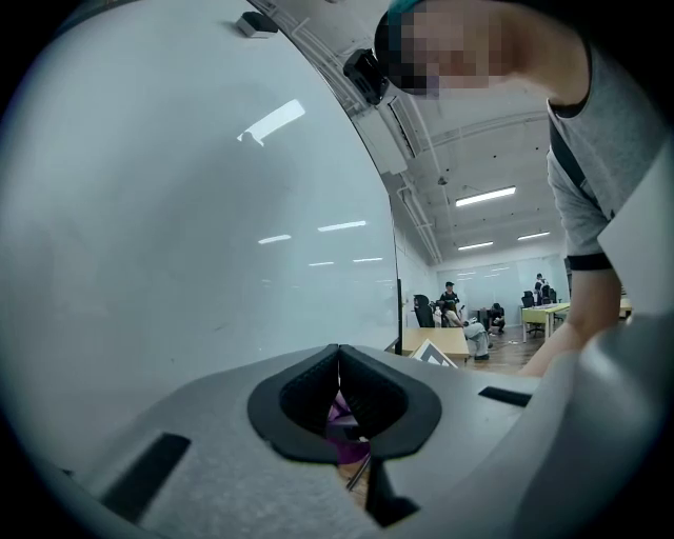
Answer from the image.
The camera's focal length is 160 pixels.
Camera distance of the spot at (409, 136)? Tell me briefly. 1.49 metres.
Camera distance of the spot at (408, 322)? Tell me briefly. 2.92 metres.
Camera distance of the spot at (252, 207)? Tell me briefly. 0.16 metres.
